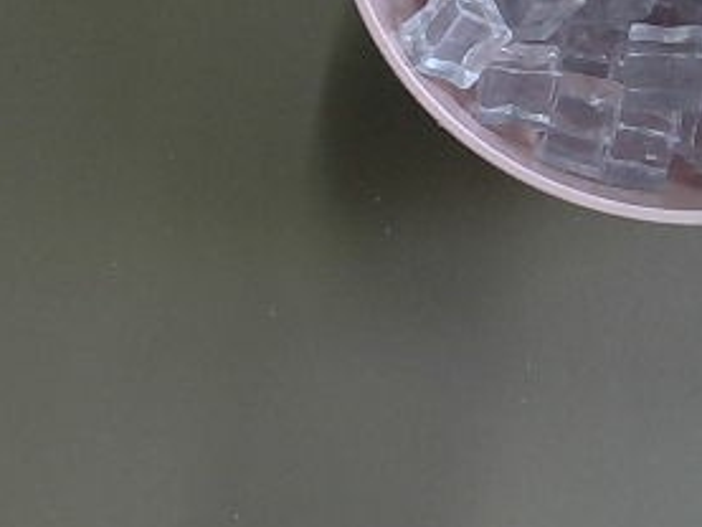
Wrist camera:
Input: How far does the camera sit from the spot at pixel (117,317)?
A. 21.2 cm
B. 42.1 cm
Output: B
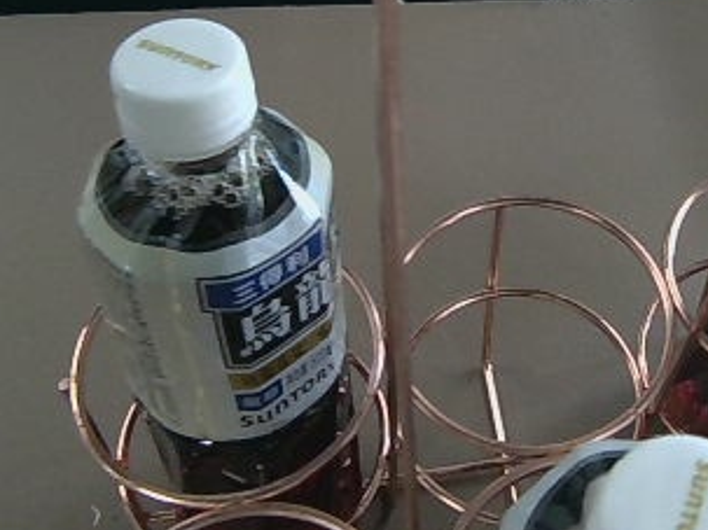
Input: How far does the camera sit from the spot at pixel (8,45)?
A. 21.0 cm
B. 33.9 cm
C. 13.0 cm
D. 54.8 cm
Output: D
